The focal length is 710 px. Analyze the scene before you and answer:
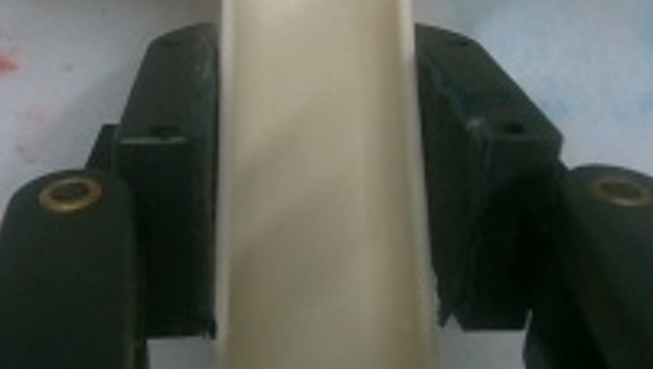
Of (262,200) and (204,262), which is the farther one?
(262,200)

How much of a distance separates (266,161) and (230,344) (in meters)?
0.025

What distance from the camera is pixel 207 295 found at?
0.078m

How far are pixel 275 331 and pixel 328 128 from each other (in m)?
0.029

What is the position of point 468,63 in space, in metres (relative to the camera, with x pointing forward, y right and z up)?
(0.089, 0.017, 0.015)

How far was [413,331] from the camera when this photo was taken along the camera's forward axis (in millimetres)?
97

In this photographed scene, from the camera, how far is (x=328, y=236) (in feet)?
0.326

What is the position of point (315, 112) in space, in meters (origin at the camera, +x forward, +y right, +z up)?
(0.102, -0.002, 0.010)

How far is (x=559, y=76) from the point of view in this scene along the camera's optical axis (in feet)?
0.394

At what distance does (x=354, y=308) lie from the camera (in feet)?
0.322

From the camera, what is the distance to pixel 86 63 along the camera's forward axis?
112 millimetres

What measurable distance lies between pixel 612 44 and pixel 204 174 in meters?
0.081

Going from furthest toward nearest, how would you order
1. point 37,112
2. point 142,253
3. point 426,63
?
point 37,112 → point 426,63 → point 142,253

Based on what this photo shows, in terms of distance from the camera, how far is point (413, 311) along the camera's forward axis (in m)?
0.097

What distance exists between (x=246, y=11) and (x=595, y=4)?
0.198 feet

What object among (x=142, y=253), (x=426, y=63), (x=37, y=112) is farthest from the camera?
(x=37, y=112)

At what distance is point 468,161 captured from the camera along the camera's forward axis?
0.249 ft

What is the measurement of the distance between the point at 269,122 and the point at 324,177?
0.44 inches

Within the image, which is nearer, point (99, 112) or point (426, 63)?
point (426, 63)

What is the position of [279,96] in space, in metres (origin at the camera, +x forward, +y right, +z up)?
(0.102, -0.007, 0.013)

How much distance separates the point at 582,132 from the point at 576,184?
50mm

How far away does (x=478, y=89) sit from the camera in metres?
0.082
